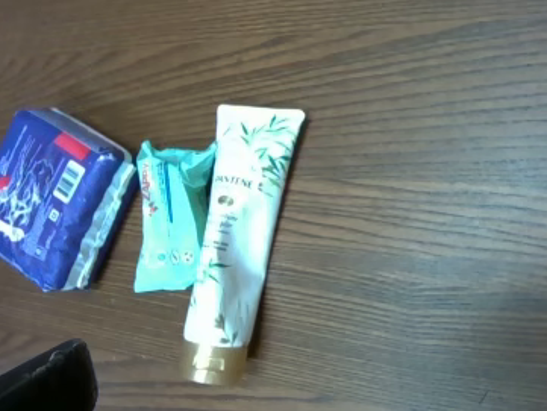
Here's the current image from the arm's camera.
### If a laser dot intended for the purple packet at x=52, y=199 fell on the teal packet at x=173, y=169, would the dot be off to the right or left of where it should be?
right

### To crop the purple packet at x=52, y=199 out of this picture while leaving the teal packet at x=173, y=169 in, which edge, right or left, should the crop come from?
left

